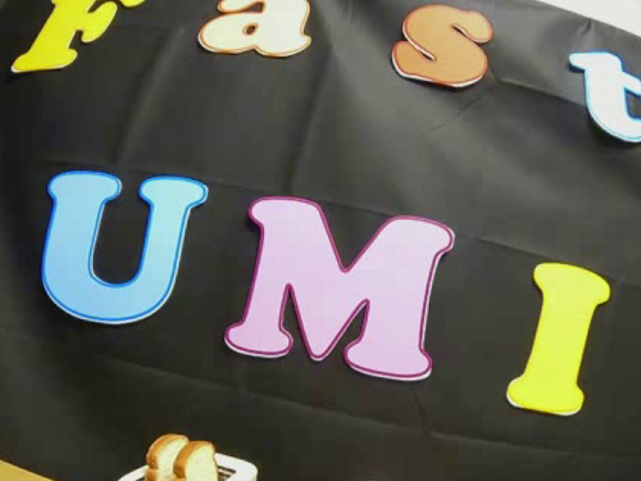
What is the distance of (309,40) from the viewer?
3.179 feet

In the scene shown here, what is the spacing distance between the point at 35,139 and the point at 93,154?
16.4 centimetres

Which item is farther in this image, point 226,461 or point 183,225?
point 183,225

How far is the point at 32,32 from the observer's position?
97.2cm

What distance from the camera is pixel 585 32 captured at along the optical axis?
40.31 inches

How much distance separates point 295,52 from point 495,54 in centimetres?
42.8

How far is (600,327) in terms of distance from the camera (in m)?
0.828

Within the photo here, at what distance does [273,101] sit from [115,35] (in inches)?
17.82

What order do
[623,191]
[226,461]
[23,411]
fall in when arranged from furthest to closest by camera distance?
[623,191], [23,411], [226,461]

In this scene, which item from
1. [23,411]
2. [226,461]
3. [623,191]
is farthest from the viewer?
[623,191]

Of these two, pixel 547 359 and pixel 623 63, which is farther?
pixel 623 63

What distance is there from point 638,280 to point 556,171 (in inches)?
11.87

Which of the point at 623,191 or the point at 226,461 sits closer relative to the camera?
the point at 226,461

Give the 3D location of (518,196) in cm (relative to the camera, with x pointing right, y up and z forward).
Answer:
(37.2, 10.9, 89.1)

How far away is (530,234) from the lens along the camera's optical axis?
872mm

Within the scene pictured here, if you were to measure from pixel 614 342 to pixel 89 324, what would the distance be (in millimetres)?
997

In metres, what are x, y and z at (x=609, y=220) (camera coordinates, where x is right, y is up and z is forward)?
(0.582, 0.074, 0.886)

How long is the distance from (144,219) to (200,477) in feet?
1.768

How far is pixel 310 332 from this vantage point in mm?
817

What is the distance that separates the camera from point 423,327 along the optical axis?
0.822 meters

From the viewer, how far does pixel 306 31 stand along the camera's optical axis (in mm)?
987

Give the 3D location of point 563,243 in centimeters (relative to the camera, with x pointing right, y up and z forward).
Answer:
(46.4, 1.2, 86.9)

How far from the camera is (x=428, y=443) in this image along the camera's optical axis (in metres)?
0.771
